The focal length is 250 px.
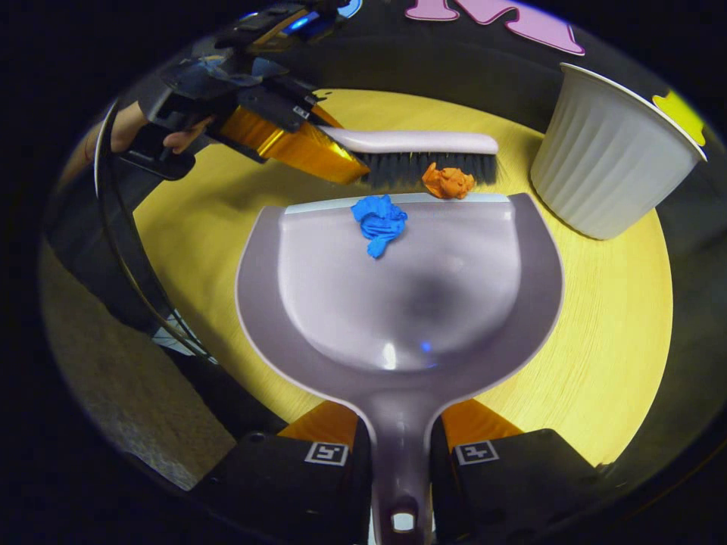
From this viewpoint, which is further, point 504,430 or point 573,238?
point 573,238

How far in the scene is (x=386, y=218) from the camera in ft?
0.56

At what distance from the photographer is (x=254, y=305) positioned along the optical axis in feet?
0.50

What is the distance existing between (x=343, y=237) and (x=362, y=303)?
0.06 m

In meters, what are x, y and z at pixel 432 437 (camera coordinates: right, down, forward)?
(0.026, 0.079, 0.076)

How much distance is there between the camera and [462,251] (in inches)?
6.54

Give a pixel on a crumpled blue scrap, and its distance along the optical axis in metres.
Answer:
(378, 221), 0.171 metres

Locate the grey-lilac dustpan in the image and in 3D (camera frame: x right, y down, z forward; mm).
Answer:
(404, 303), at (28, 24, 165)

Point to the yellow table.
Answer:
(609, 333)

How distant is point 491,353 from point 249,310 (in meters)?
0.16

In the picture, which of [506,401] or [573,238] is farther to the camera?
[573,238]

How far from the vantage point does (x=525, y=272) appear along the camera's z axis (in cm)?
14.5

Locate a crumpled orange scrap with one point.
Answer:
(447, 182)

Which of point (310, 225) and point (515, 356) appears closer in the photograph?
point (515, 356)

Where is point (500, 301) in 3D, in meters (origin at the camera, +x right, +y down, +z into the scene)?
(0.095, 0.023, 0.149)

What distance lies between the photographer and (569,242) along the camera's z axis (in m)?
0.19

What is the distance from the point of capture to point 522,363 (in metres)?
0.10

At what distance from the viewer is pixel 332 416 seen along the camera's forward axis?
9.9cm

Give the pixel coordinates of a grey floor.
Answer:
(132, 409)

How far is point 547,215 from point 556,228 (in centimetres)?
2.3

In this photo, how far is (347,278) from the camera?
178 millimetres

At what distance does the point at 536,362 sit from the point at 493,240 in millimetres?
119
